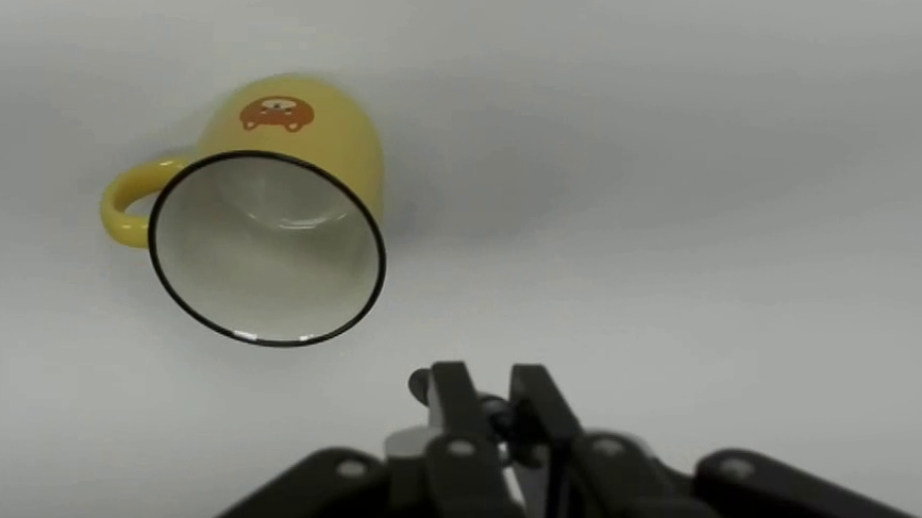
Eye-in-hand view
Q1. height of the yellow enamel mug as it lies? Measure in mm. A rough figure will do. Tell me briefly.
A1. It stands 87 millimeters high.

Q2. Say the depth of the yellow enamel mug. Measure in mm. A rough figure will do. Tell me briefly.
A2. Somewhere near 379 millimeters.

